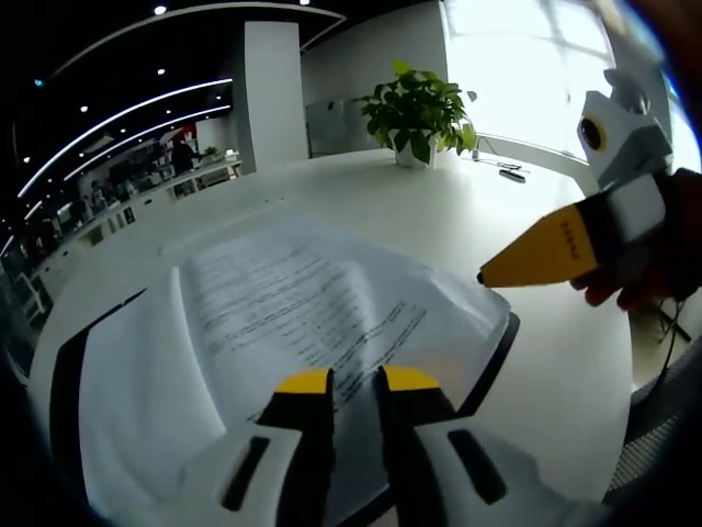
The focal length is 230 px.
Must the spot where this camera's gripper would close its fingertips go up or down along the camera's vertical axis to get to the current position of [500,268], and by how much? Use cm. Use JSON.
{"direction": "up", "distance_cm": 5.6}

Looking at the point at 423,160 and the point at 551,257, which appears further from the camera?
the point at 423,160

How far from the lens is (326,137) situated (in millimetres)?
3069

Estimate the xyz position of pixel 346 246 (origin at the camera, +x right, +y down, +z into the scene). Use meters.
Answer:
(-0.009, -0.019, 0.248)

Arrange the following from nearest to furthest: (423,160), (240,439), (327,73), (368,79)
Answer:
(240,439) < (423,160) < (368,79) < (327,73)

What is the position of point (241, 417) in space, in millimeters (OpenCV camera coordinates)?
(-60, 82, 92)

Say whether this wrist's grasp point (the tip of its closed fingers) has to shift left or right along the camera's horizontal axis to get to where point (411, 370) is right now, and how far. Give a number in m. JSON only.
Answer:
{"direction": "right", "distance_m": 0.024}

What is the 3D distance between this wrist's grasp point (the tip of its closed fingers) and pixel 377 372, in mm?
9

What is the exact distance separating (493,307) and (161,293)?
1.036 feet

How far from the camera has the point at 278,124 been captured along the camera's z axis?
2311mm

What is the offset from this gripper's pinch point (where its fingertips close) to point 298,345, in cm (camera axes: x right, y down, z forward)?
(-3.8, -0.7, 2.1)

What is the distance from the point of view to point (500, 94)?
1.353 meters

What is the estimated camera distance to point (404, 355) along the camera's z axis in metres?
0.125

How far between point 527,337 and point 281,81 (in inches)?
122.83

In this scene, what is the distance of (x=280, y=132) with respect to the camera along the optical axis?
2.384 metres

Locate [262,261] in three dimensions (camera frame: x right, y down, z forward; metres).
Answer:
(-0.095, -0.002, 0.227)

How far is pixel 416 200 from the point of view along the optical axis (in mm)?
388

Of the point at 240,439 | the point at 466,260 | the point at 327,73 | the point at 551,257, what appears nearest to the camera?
the point at 240,439

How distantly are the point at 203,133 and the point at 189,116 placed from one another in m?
0.739

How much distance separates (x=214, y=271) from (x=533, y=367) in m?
0.293

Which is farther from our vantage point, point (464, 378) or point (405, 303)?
point (405, 303)

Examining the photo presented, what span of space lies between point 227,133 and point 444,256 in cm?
732.1

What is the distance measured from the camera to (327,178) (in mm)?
595

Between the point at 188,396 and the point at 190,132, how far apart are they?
7.223 meters

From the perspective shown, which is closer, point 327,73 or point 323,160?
point 323,160

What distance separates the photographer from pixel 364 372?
0.118m

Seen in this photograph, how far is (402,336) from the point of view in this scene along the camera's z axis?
13.7 centimetres
